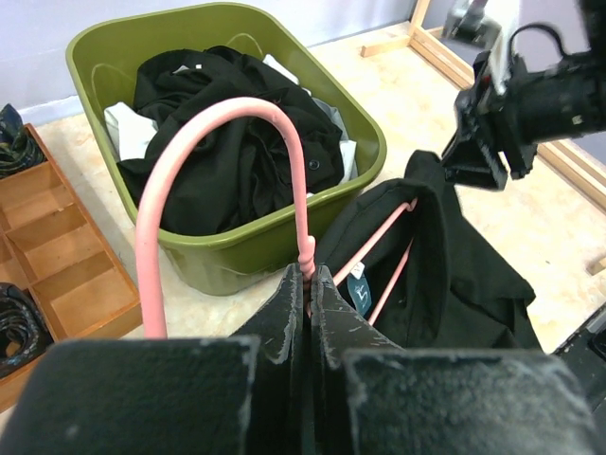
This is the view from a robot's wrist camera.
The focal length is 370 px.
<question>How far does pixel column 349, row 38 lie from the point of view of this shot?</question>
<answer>About 83.4 cm.</answer>
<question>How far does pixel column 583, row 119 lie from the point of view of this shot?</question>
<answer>About 26.9 cm.</answer>
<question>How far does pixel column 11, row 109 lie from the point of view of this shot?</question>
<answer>About 48.8 cm.</answer>
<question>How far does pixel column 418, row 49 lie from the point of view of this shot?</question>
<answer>About 82.8 cm.</answer>
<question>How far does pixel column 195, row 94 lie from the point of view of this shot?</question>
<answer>About 41.4 cm.</answer>
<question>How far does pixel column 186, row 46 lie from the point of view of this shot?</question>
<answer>About 54.0 cm.</answer>
